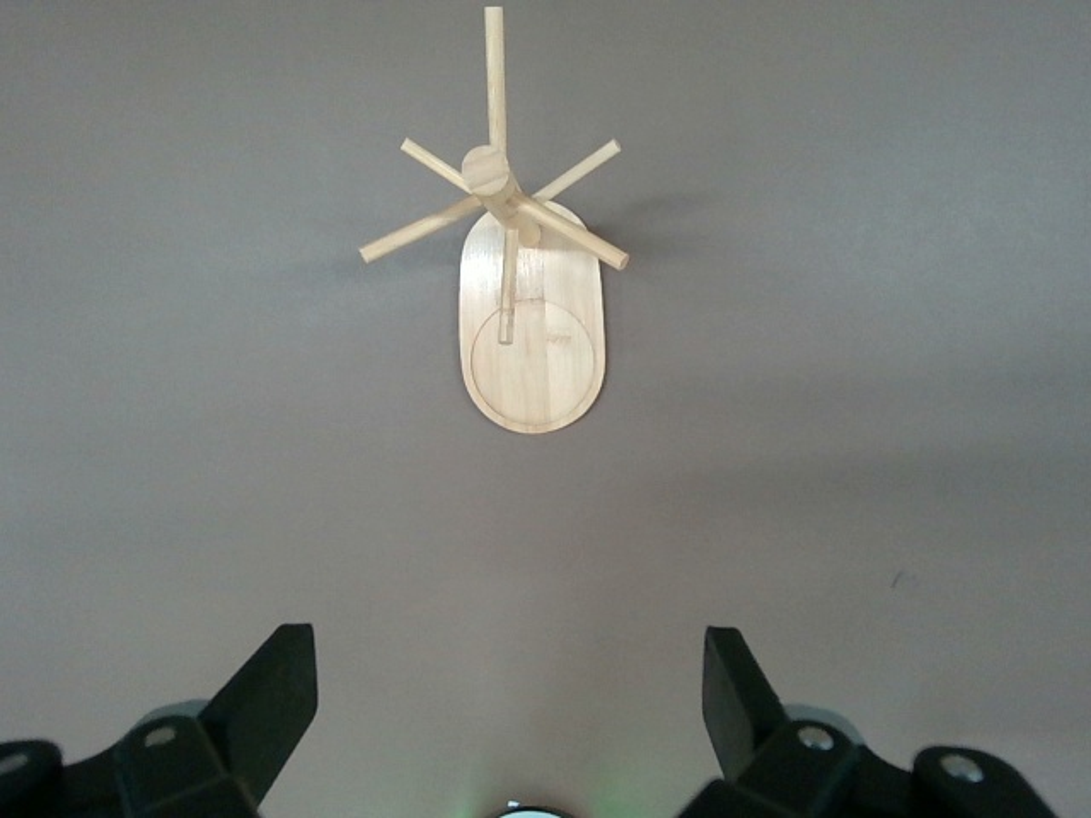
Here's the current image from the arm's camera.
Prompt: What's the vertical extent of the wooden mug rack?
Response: It's 0.254 m tall.

